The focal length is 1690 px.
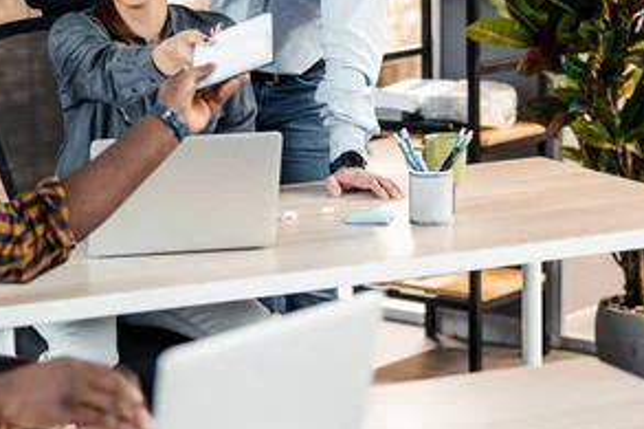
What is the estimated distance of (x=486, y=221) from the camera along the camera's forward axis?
3.12 m

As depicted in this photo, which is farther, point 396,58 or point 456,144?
point 396,58

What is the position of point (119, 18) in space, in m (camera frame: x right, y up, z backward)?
(-0.40, 0.39, -3.36)

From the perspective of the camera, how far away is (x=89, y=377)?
1842 mm

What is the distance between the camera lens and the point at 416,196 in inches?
121

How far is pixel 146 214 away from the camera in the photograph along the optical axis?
2.81 meters

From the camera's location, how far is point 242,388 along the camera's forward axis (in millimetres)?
1464

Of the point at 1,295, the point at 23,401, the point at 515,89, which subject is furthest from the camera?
the point at 515,89

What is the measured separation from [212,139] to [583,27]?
1721mm

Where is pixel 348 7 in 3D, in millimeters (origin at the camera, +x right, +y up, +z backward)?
(56, 443, -3618)

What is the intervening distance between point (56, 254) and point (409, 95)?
8.52ft

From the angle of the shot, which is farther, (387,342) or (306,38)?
(387,342)

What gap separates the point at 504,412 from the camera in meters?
1.99

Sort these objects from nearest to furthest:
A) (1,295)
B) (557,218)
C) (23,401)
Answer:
(23,401), (1,295), (557,218)

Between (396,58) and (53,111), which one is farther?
(396,58)

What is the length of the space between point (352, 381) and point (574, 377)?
23.0 inches

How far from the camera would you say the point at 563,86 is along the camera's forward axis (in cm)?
443

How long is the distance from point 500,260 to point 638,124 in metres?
1.46

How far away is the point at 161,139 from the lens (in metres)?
2.40

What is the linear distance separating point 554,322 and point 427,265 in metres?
2.31

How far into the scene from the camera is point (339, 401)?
5.25ft

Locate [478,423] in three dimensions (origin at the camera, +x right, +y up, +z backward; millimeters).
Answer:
(180, -241, -1951)

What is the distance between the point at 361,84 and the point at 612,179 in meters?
0.56
